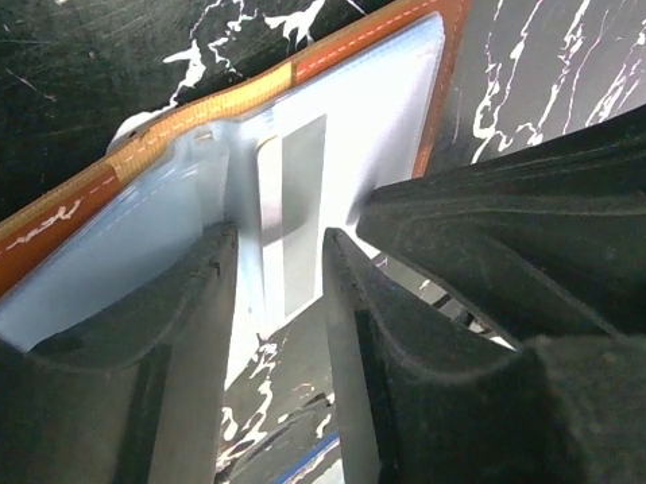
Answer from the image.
Q1. How far is the striped card seen at (298, 173) laterally from where the fingertips are? Reply in plain English.
A1. Laterally, the striped card seen at (298, 173) lies away from the gripper tips by 0.6 centimetres right.

